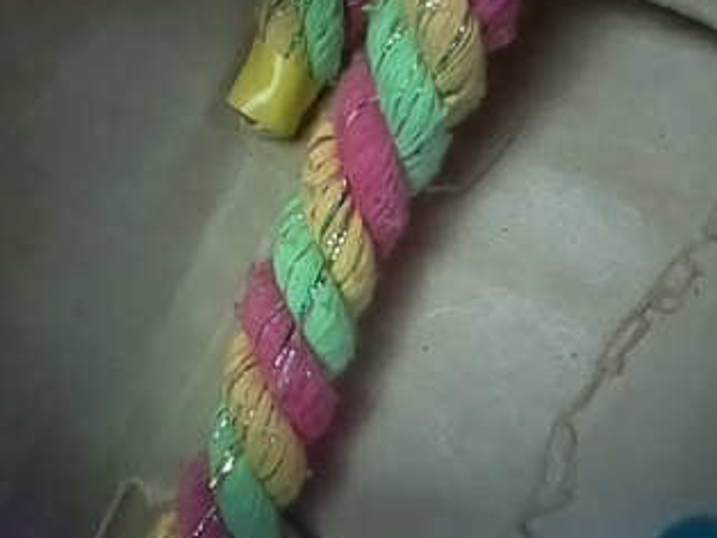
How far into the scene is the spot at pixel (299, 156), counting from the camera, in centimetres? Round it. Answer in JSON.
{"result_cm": 13}
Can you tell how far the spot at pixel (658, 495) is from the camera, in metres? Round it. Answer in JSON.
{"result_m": 0.11}
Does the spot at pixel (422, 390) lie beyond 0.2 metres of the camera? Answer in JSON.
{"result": false}
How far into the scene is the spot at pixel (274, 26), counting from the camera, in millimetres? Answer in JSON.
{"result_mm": 128}
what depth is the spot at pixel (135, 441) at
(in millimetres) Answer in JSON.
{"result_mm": 129}
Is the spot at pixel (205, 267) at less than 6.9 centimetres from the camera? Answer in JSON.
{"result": false}
